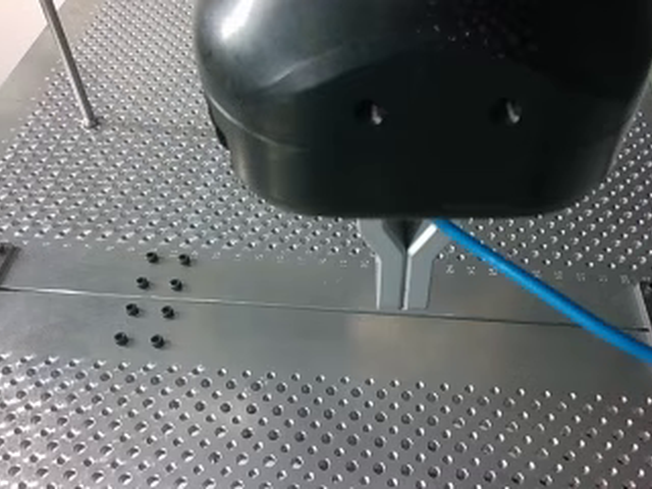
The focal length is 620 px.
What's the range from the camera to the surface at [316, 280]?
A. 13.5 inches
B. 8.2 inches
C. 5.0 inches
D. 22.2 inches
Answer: D. 22.2 inches
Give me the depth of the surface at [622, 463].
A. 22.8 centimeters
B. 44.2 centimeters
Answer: B. 44.2 centimeters
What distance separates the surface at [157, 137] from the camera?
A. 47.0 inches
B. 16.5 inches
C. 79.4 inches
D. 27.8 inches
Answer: D. 27.8 inches
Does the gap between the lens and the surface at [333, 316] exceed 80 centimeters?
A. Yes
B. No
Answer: B. No
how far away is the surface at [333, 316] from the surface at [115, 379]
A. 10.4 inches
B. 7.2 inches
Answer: B. 7.2 inches
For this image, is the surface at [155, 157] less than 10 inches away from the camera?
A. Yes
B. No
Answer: B. No
